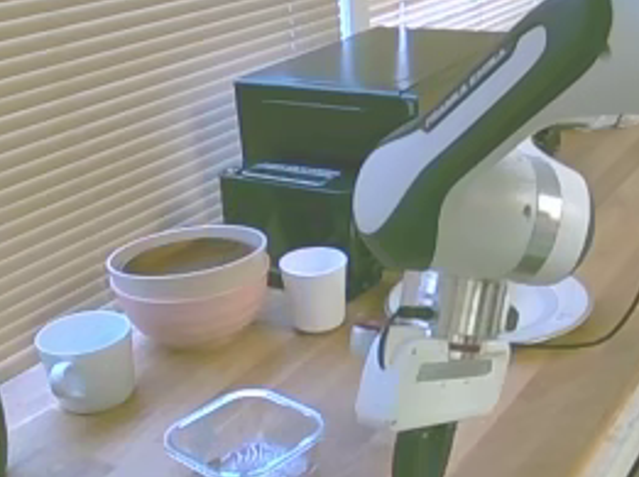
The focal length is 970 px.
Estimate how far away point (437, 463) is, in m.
0.84
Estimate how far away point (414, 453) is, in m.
0.80
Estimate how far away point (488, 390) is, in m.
0.88
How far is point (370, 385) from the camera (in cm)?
74.6
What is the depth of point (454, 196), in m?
0.64
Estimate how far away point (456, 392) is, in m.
0.82
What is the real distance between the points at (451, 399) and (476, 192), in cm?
21.9
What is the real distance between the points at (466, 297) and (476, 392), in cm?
11.6
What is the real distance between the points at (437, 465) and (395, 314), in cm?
16.9
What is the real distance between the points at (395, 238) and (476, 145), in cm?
9.7
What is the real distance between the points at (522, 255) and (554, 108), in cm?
15.1
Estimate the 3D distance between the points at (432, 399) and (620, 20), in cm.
35.7
